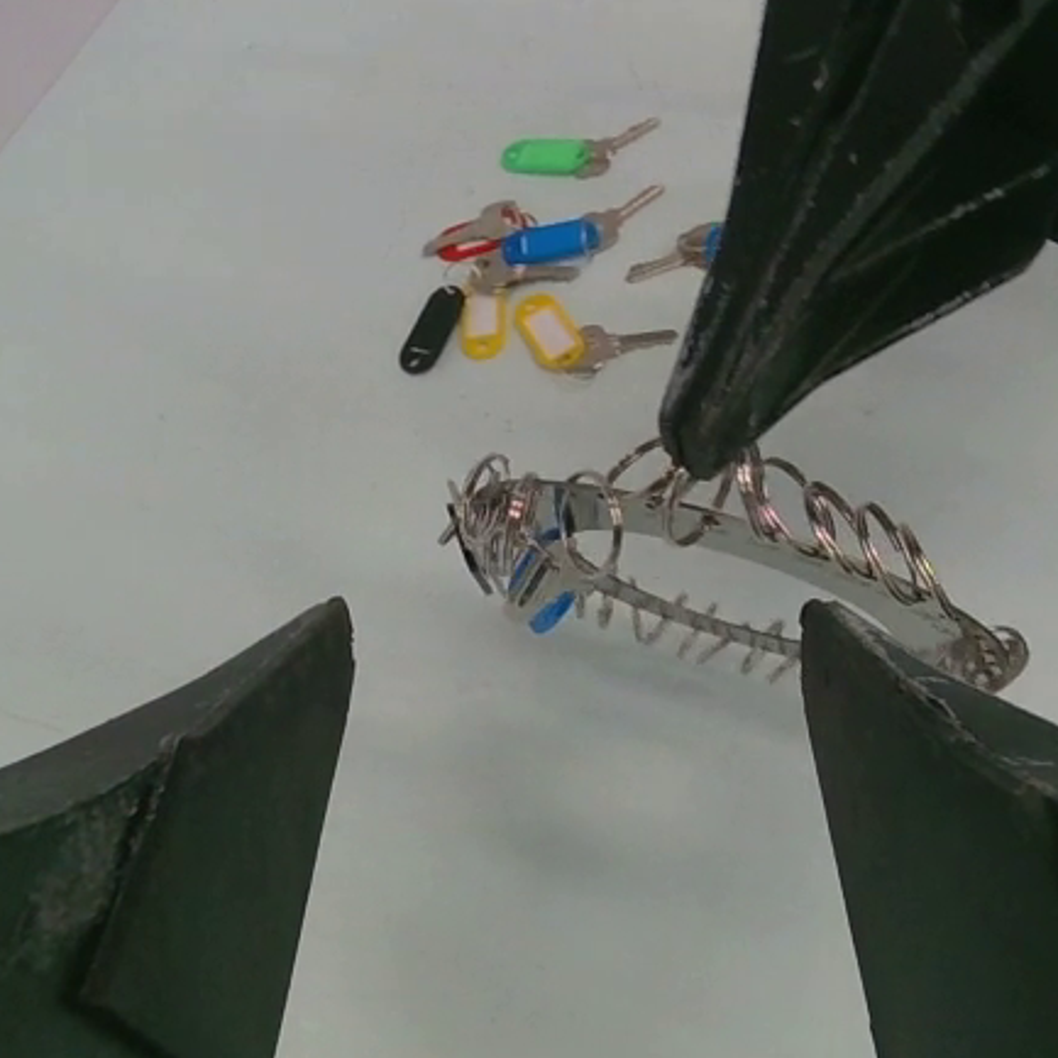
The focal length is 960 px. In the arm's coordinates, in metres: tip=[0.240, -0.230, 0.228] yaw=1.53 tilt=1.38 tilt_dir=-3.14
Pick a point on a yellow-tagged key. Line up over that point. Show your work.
Yellow-tagged key: pixel (543, 323)
Going straight down, the gripper lands at: (712, 843)
Gap right in the picture ≈ -0.063 m
Gap up in the picture ≈ 0.233 m
Picture right, in the arm's axes = (cos(yaw), sin(yaw)) = (cos(1.53), sin(1.53)) = (0.041, 0.999)
Picture up, in the arm's axes = (-sin(yaw), cos(yaw)) = (-0.999, 0.041)
Move = gap right · picture right + gap up · picture up = -0.063 · (0.041, 0.999) + 0.233 · (-0.999, 0.041) = (-0.235, -0.053) m
New position = tip + move = (0.240, -0.230) + (-0.235, -0.053) = (0.005, -0.283) m
Length of the move = √((-0.235)² + (-0.053)²) = 0.241 m
Lined up before moving (within 0.02 m)? 0.241 ≥ 0.02, so no
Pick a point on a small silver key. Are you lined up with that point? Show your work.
Small silver key: pixel (609, 221)
Going straight down, the gripper lands at: (712, 843)
Gap right in the picture ≈ -0.030 m
Gap up in the picture ≈ 0.293 m
Picture right, in the arm's axes = (cos(yaw), sin(yaw)) = (cos(1.53), sin(1.53)) = (0.041, 0.999)
Picture up, in the arm's axes = (-sin(yaw), cos(yaw)) = (-0.999, 0.041)
Move = gap right · picture right + gap up · picture up = -0.030 · (0.041, 0.999) + 0.293 · (-0.999, 0.041) = (-0.294, -0.018) m
New position = tip + move = (0.240, -0.230) + (-0.294, -0.018) = (-0.054, -0.248) m
Length of the move = √((-0.294)² + (-0.018)²) = 0.295 m
Lined up (within 0.02 m)? 0.295 ≥ 0.02, so no
